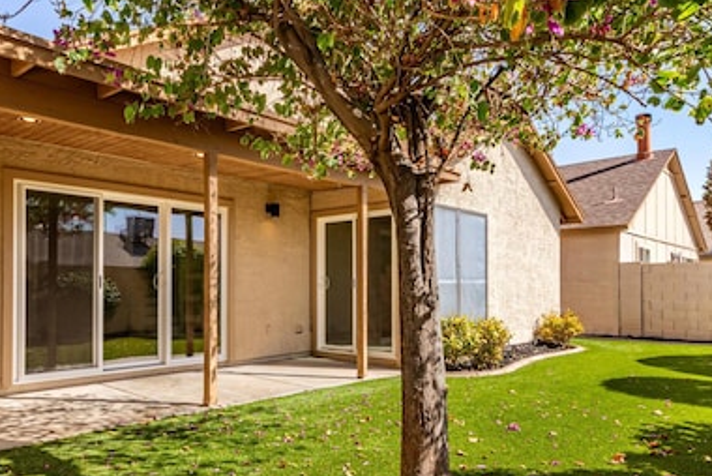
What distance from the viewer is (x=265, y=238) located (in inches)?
400

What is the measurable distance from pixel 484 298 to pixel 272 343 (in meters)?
4.71

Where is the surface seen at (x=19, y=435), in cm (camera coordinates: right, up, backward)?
(-326, -191, -491)

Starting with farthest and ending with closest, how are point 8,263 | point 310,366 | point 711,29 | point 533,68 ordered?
point 310,366 > point 8,263 > point 533,68 > point 711,29

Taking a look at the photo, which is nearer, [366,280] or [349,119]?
[349,119]

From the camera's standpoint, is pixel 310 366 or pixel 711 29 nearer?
pixel 711 29

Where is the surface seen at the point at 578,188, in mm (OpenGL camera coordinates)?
(7572, 1639, -20908)

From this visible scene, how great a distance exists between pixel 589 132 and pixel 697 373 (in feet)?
20.7

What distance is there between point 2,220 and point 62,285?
1.14m

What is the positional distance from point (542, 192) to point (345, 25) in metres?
12.2

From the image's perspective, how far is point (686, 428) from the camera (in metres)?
6.10

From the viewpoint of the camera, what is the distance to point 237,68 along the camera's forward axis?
14.6 ft

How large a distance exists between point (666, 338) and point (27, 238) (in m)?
15.3

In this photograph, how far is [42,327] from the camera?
6.94 m

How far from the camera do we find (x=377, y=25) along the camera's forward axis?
3.59 m

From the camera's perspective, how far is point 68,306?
722cm

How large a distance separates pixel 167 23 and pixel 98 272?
4.67m

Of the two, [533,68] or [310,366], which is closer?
[533,68]

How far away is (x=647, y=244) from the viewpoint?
19208 mm

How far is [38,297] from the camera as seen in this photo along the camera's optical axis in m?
6.92

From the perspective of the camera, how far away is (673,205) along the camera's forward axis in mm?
21941

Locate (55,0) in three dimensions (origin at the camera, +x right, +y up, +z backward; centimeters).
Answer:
(-219, 172, -395)

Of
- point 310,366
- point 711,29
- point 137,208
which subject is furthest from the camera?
point 310,366
